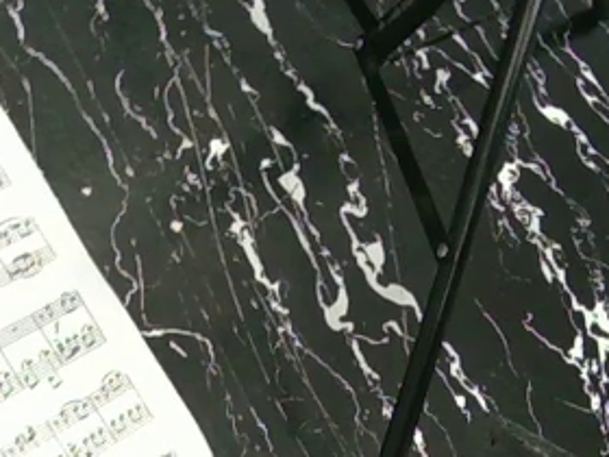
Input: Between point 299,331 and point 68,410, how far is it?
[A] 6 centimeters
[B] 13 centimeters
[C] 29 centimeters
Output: [B]
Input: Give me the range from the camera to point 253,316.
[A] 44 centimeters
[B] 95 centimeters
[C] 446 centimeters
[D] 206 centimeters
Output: [A]
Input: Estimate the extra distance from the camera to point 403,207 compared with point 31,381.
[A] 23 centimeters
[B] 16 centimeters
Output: [B]
